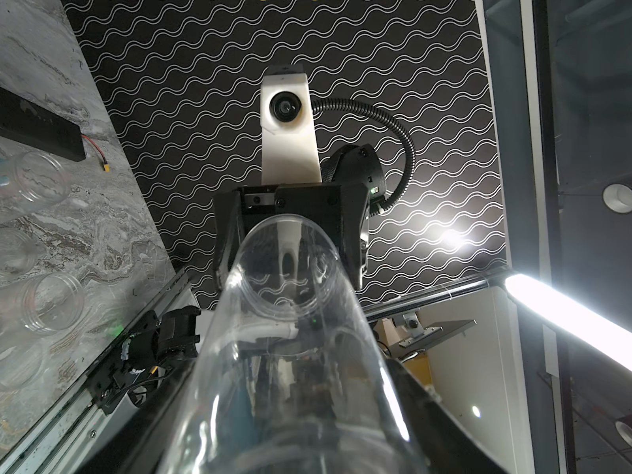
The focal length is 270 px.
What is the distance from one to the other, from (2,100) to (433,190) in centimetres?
88.6

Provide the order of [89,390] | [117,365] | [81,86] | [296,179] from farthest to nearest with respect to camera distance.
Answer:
[81,86] → [117,365] → [89,390] → [296,179]

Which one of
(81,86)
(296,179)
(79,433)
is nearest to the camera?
(296,179)

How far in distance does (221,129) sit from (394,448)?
2.429ft

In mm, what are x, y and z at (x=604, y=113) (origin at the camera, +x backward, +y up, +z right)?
(-1864, 750, 1851)

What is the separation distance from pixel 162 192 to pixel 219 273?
685 mm

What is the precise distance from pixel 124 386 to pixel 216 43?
2.416 ft

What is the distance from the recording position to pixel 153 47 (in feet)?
2.023

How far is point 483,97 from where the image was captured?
69.4cm

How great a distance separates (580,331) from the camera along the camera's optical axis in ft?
1.853

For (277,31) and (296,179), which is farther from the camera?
(277,31)

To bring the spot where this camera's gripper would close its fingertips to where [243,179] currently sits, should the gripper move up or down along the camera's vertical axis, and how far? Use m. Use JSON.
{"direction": "up", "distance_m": 0.198}

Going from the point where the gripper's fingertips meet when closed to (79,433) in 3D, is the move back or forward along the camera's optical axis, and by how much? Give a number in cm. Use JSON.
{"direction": "forward", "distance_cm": 27.9}

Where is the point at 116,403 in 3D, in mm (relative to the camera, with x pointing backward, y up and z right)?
(-443, -271, -348)

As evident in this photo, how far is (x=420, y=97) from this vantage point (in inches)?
27.15

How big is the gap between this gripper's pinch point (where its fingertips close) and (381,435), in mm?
33

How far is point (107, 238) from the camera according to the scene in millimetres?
517

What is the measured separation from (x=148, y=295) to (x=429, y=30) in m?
0.905

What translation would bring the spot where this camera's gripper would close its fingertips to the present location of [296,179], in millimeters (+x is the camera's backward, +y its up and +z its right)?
(-113, 90, -7)

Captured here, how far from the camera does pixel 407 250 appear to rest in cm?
80.9

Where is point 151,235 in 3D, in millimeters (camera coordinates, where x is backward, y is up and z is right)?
(-669, 4, -440)

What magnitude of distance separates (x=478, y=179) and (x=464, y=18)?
1.207 ft

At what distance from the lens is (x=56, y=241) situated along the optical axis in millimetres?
403

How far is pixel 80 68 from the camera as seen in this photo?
0.546 m

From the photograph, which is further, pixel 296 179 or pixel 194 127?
pixel 194 127

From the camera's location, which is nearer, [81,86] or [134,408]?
[134,408]

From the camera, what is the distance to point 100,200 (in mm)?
518
